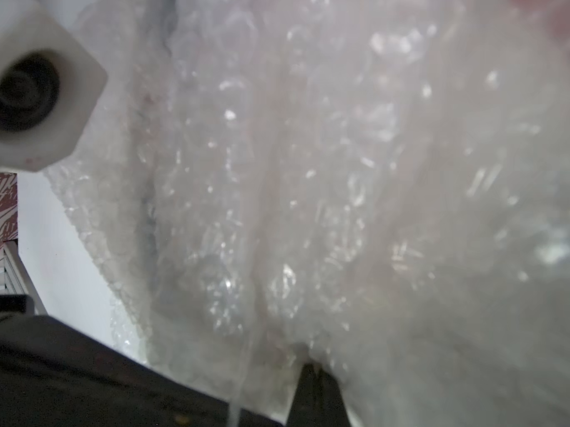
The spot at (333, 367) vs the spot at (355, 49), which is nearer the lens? the spot at (355, 49)
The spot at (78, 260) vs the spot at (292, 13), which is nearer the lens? the spot at (292, 13)
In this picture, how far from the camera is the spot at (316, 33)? 6.7 centimetres
